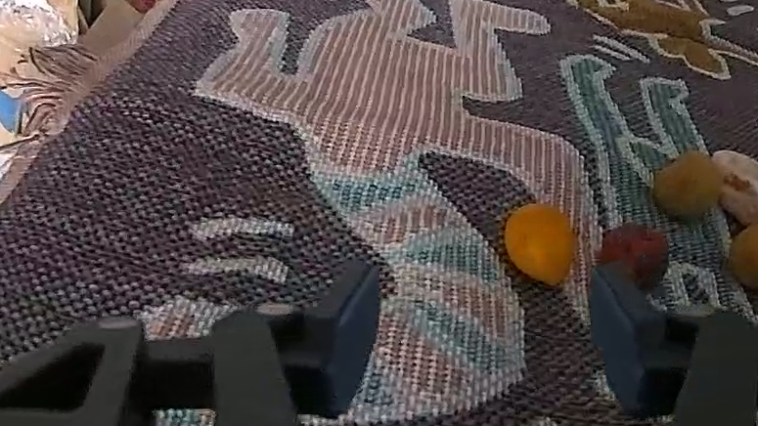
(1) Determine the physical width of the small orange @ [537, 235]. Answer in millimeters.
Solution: 24 millimeters.
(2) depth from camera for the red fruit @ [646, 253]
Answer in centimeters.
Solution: 24 centimeters.
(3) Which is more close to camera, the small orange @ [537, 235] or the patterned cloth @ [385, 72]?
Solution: The small orange.
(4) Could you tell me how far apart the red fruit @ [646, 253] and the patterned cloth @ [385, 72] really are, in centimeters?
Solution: 14 centimeters.
